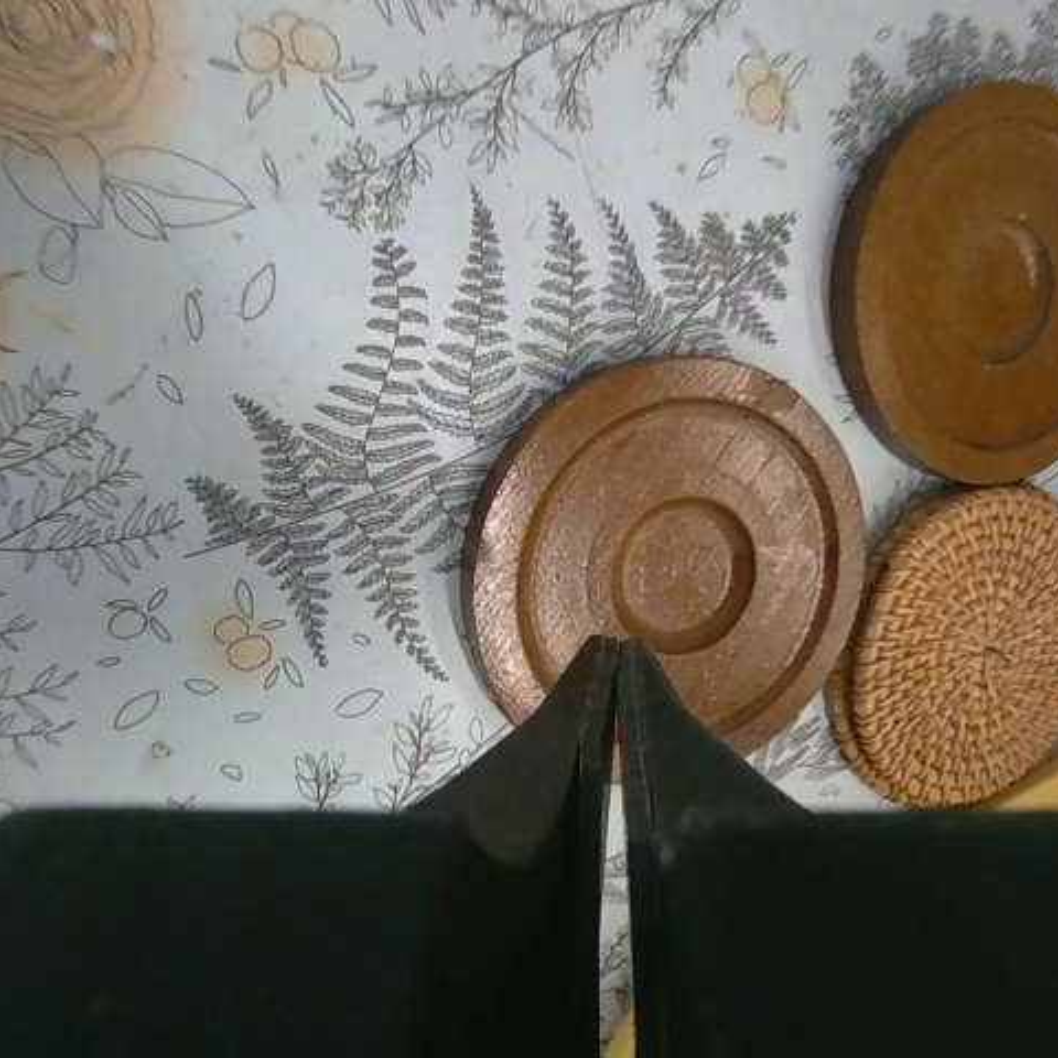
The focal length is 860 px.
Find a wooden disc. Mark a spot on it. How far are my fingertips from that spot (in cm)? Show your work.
Where the fingertips would meet: pixel (611, 648), depth ~ 14.9 cm
Wooden disc: pixel (988, 252), depth ~ 23.7 cm
Ahead = object depth - fingertip depth = 23.7 - 14.9 = 8.8 cm
Right of the fingertips ~ 10.3 cm
Down from the fingertips ~ -9.9 cm
Straight-line distance = sqrt(ahead**2 + right**2 + down**2) = sqrt(8.8**2 + 10.3**2 + (-9.9)**2) = 16.8 cm
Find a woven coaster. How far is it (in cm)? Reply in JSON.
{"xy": [984, 622], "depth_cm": 25.5}
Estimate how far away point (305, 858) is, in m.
0.032
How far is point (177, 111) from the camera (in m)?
0.161
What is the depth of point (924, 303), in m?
0.230
